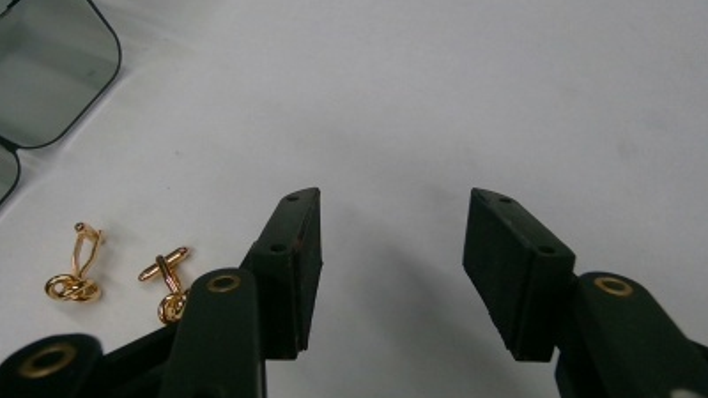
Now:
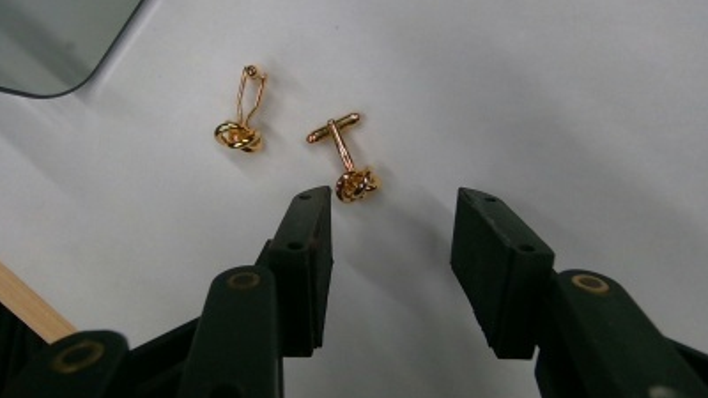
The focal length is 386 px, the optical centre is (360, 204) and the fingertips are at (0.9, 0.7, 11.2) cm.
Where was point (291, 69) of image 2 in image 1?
[130, 226]
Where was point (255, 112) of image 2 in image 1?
[91, 264]
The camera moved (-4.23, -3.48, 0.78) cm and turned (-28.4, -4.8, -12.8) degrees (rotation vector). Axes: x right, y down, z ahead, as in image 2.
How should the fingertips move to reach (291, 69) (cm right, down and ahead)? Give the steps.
Match in image 1: (130, 226)
Lens distortion: small
Without the rotation = (130, 226) rotated by (28.4, 4.8, 12.8) degrees = (168, -28)
Shift in x = 168 − 291 = -123 px
Pixels from centre = 168 − 360 = -192 px
Depth = (focal length × move right − pixels from centre × move ahead) / shift = (386 × (-4.23) − (-192) × 0.78) / (-123) = (-1632.78 − (-149.76)) / (-123) = -1483.02 / (-123) = 12.1 cm
Right of the camera = (x − centre x) × depth / focal length = (291 − 360) × 12.1 / 386 = -2.2 cm
Down from the camera = (y − centre y) × depth / focal length = (69 − 204) × 12.1 / 386 = -4.2 cm
From the fingertips = (right, down, depth) − fingertips = (-2.2, -4.2, 12.1) − (0.9, 0.7, 11.2) = (-3.1, -4.9, 0.9) cm
Between the fingers? no
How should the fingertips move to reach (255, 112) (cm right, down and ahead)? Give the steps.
Match in image 1: (91, 264)
Lens distortion: small
Without the rotation = (91, 264) rotated by (28.4, 4.8, 12.8) degrees = (131, 8)
Shift in x = 131 − 255 = -124 px
Pixels from centre = 131 − 360 = -229 px
Depth = (focal length × move right − pixels from centre × move ahead) / shift = (386 × (-4.23) − (-229) × 0.78) / (-124) = (-1632.78 − (-178.62)) / (-124) = -1454.16 / (-124) = 11.7 cm
Right of the camera = (x − centre x) × depth / focal length = (255 − 360) × 11.7 / 386 = -3.2 cm
Down from the camera = (y − centre y) × depth / focal length = (112 − 204) × 11.7 / 386 = -2.8 cm
From the fingertips = (right, down, depth) − fingertips = (-3.2, -2.8, 11.7) − (0.9, 0.7, 11.2) = (-4.1, -3.5, 0.5) cm
Between the fingers? no
